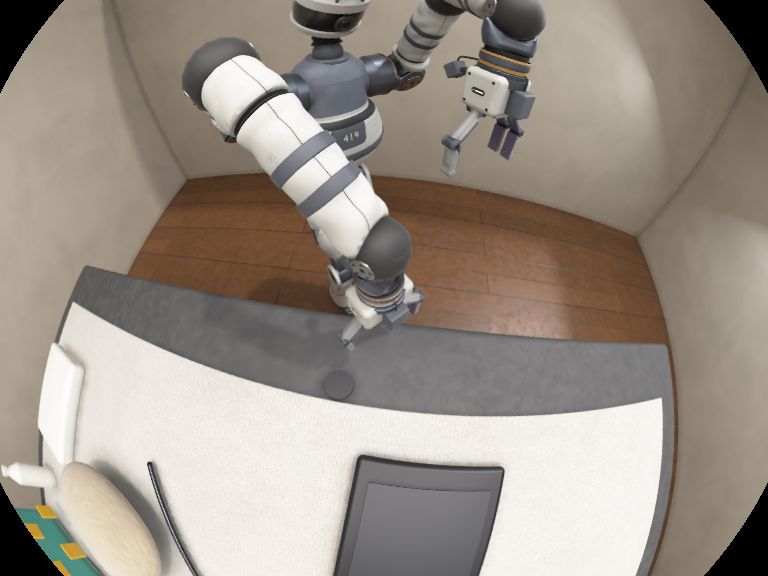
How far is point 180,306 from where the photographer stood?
0.577m

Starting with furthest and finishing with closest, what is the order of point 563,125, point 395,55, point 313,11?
1. point 563,125
2. point 395,55
3. point 313,11

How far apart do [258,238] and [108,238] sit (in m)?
1.407

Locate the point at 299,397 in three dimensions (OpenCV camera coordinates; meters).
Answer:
(-0.173, 0.224, 0.480)

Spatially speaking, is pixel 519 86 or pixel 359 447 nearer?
pixel 519 86

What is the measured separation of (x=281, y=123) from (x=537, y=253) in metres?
1.828

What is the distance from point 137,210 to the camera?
4.793 ft

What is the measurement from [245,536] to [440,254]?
1.576 m

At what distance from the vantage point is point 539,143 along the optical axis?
1377mm

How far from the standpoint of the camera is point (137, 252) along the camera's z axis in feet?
5.090

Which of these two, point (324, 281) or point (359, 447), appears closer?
point (359, 447)

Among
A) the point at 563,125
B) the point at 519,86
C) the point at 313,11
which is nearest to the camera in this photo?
the point at 519,86

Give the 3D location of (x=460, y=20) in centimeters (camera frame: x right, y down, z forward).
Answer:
(40.5, -141.6, 80.2)

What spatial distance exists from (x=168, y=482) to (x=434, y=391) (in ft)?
2.279

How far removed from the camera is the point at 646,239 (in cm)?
161.7

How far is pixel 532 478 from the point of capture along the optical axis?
0.388 meters

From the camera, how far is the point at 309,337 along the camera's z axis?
55.3cm

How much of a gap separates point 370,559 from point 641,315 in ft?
7.797

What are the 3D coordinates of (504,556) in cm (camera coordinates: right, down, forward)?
(26.0, 57.9, 29.7)

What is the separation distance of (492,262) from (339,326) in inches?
49.88

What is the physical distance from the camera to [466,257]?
154.5 centimetres

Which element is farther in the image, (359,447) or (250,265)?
(250,265)

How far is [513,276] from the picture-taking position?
1488 millimetres
